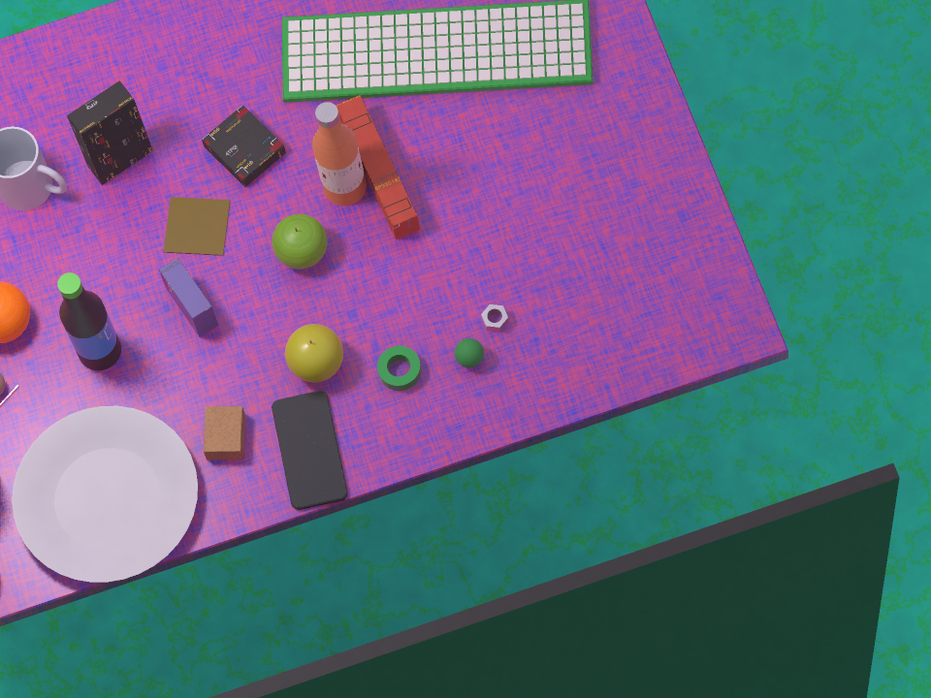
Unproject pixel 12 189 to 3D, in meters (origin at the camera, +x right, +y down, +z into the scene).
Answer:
(-0.622, -0.219, 4.526)

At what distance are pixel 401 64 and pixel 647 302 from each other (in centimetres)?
49.6

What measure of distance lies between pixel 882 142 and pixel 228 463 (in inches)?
63.92

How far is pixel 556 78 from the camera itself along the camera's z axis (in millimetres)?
4594

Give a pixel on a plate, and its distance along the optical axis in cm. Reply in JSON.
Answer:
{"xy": [105, 493], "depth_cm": 441.8}

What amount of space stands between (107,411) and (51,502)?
143mm

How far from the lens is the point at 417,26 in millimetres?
4637

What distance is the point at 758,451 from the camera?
5388 millimetres

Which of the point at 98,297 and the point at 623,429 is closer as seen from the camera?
the point at 98,297

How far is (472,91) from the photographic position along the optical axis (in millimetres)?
4609

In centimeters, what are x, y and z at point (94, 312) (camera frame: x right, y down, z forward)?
(-48.9, -4.8, 435.3)

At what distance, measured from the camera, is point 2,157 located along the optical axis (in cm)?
458.0

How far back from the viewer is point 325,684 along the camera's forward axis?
156.52 inches

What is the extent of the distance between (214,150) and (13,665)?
116.2cm

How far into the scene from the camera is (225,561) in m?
5.38

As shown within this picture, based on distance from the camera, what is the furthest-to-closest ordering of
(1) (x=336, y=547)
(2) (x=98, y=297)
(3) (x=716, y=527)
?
(1) (x=336, y=547) → (2) (x=98, y=297) → (3) (x=716, y=527)

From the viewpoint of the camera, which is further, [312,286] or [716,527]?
[312,286]

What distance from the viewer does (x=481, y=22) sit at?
4.63 meters
